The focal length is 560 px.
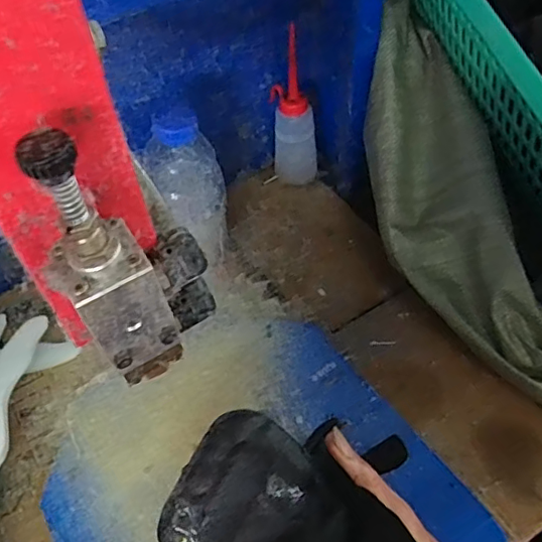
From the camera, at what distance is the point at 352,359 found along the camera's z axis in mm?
546

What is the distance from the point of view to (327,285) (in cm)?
60.5

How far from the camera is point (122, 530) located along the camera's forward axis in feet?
1.512

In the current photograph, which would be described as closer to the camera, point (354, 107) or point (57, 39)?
point (57, 39)

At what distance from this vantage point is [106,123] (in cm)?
21.3

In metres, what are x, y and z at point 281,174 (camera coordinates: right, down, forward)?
(0.013, -0.118, 0.691)

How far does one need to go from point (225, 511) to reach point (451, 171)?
1.165 ft

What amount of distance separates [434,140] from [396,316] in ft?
0.580

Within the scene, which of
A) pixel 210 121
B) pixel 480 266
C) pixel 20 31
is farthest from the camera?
pixel 210 121

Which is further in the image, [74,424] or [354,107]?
[354,107]

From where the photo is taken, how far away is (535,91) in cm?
37.5

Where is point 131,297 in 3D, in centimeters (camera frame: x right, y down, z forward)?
(-5.9, 1.1, 23.6)

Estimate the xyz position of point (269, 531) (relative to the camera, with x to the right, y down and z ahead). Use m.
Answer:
(-0.001, 0.160, 0.346)

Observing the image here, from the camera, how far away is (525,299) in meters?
0.468

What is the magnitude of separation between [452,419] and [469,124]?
0.269 m

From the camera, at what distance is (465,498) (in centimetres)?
46.5

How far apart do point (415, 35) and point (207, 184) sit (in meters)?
0.257

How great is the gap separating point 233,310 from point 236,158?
203mm

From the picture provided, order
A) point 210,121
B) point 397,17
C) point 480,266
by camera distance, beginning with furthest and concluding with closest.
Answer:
point 210,121 > point 397,17 > point 480,266

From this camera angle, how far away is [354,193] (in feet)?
2.168

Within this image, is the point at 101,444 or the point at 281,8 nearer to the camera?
the point at 101,444

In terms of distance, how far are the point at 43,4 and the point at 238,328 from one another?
0.423 meters

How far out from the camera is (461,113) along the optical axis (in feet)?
1.695
